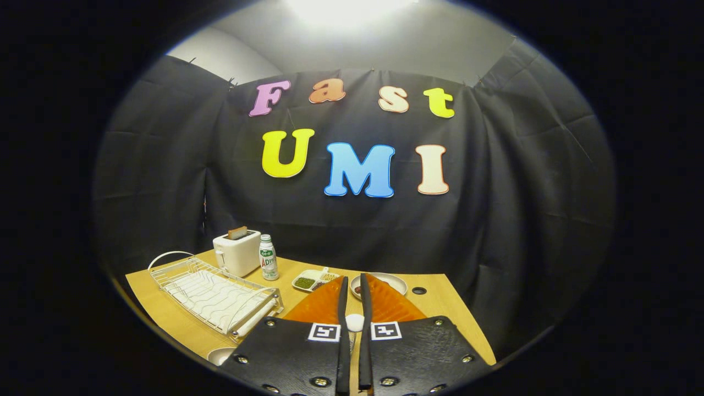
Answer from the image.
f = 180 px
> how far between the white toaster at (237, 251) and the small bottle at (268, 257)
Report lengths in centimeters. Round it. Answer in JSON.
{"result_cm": 12}
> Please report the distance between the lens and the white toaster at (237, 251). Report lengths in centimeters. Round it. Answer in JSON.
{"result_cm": 51}
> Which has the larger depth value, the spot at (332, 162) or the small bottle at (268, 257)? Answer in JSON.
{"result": "spot at (332, 162)"}
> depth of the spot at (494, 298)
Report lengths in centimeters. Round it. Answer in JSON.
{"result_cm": 56}
